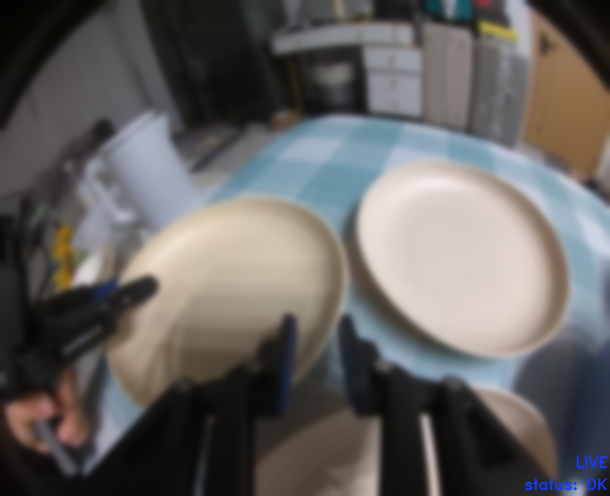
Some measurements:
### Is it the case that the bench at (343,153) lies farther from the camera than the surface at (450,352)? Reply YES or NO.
YES

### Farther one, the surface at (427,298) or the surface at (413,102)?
the surface at (413,102)

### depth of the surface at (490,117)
977 mm

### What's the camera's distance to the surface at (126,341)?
128 mm

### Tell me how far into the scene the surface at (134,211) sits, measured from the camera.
423 mm

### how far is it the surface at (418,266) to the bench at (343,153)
212 mm

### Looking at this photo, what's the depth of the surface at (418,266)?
182 mm

